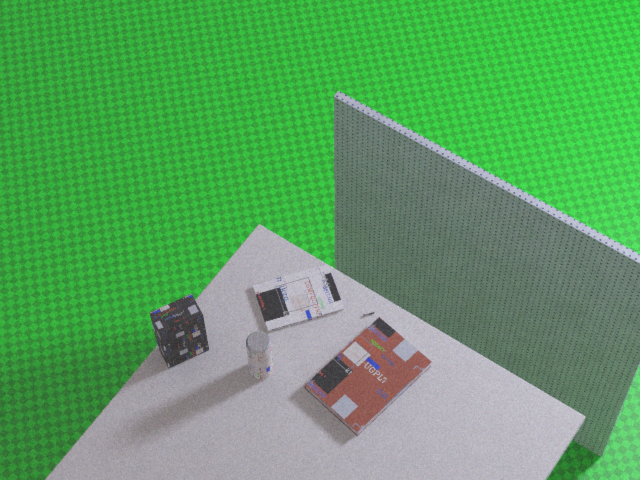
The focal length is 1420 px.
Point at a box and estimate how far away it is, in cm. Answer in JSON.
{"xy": [179, 330], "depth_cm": 301.4}
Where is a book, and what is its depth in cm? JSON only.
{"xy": [368, 376], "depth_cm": 309.0}
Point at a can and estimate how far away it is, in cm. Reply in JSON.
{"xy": [259, 355], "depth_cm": 300.9}
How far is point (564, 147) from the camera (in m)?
4.461
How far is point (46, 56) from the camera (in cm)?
467.5
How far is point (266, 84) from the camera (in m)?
4.604
